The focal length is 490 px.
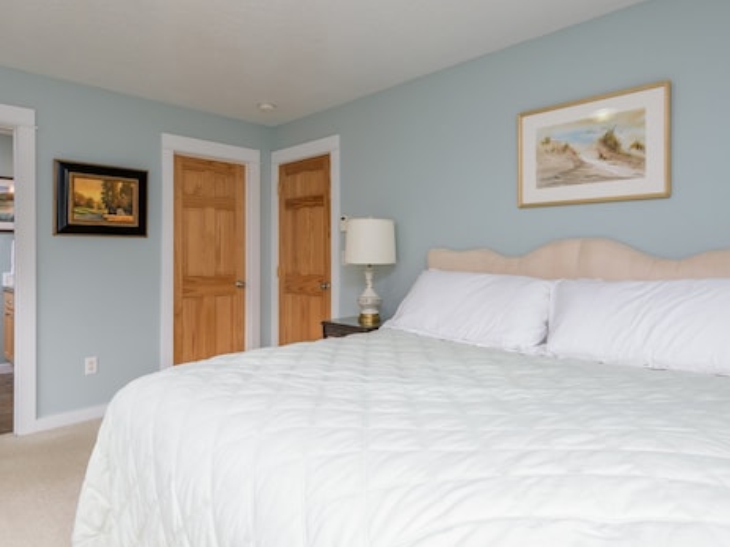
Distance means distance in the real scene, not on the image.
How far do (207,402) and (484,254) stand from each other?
6.66ft

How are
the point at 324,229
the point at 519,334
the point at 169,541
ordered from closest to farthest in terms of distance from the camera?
the point at 169,541 < the point at 519,334 < the point at 324,229

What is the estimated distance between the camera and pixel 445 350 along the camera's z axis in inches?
86.1

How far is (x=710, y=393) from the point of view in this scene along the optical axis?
56.9 inches

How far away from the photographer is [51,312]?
3357 mm

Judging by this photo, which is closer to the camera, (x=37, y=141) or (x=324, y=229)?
(x=37, y=141)

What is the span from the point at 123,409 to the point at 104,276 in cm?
232

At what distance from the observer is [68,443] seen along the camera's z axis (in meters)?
3.10

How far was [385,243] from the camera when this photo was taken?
11.0 feet

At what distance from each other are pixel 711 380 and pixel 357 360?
1182mm

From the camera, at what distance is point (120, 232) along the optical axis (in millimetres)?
3672

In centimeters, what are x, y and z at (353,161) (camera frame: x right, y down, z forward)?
(-9, -88, 385)

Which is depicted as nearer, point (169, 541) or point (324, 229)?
point (169, 541)

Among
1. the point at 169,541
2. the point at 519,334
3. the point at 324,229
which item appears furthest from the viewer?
the point at 324,229

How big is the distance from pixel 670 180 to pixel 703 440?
1670mm

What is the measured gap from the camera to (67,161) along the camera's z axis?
11.1 ft

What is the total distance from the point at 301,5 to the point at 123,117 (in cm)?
201

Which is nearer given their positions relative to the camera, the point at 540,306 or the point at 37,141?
the point at 540,306

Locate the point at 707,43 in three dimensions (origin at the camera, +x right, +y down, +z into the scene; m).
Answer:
(1.53, -1.03, 2.22)

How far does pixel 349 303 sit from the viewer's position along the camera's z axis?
391 cm

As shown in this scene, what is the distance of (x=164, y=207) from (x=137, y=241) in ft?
1.15

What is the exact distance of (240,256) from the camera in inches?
177

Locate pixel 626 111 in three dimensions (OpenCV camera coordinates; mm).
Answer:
(1287, -802, 2436)
